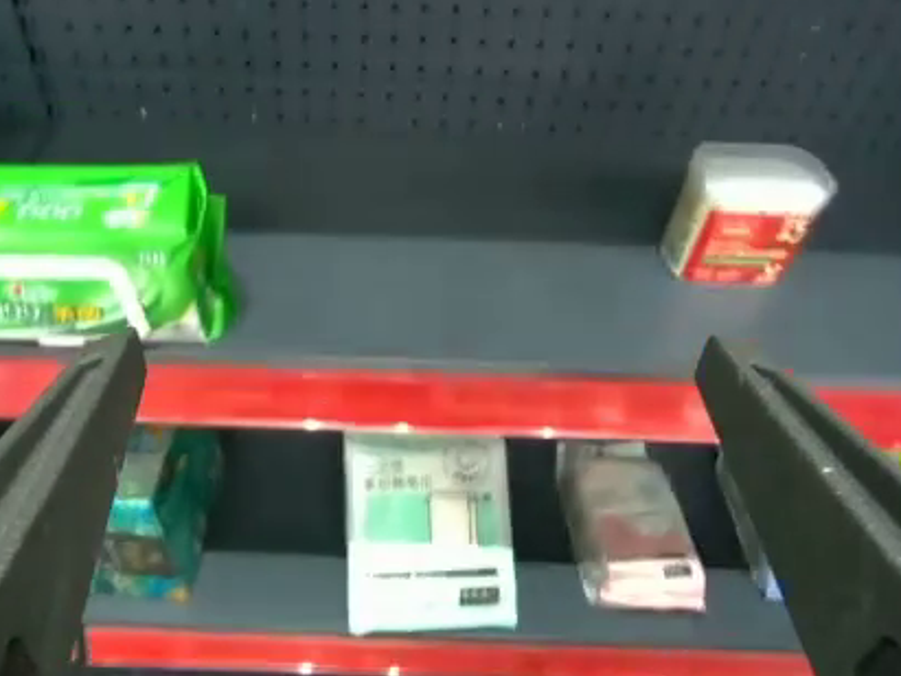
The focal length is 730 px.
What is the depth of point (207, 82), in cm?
66.5
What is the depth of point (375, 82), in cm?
65.9
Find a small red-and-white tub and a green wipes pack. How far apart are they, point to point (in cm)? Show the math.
Small red-and-white tub: at (748, 213), depth ≈ 47.4 cm
Green wipes pack: at (40, 251), depth ≈ 39.7 cm
Gap across the image ≈ 43.3 cm
Depth gap = 47.4 - 39.7 = 7.7 cm
Total distance = √(gap across the image² + depth gap²) = √(43.3² + 7.7²) = 44.0 cm
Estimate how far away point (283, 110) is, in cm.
67.9
